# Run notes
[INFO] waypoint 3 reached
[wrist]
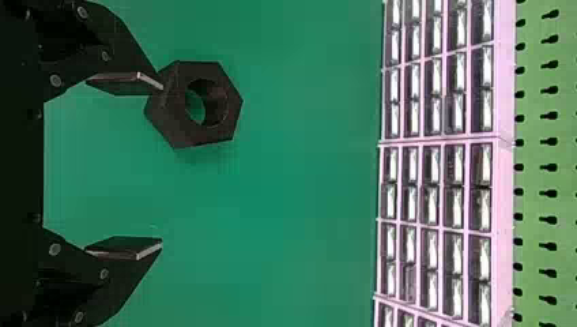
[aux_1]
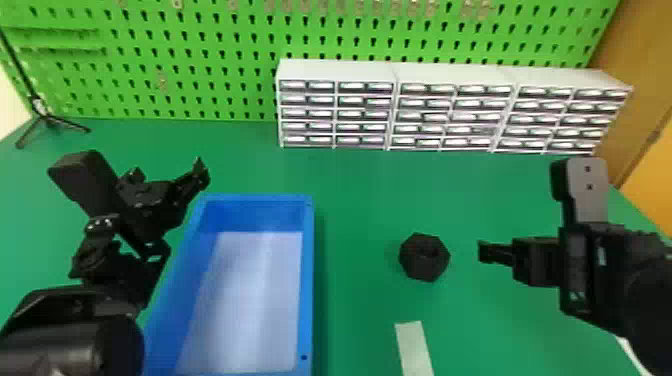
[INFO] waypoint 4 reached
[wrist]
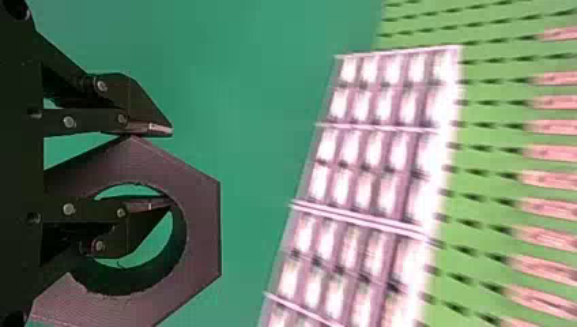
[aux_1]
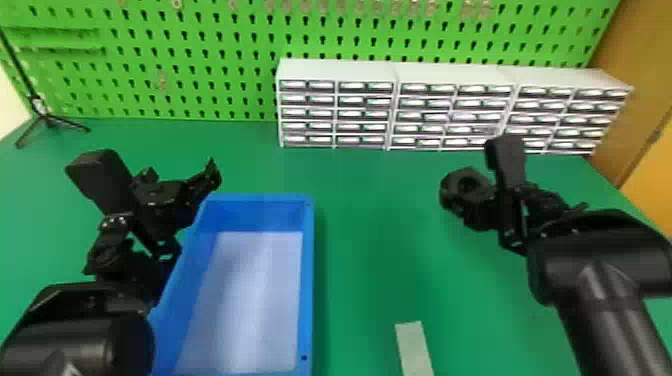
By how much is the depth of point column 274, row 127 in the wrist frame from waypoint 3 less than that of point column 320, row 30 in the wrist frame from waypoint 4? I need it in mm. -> 110mm
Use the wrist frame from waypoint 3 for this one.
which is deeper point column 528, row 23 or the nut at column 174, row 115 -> point column 528, row 23
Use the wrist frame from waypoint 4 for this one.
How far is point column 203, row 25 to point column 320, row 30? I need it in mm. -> 281mm
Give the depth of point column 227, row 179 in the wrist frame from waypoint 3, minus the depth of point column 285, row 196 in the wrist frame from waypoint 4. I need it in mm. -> -138mm
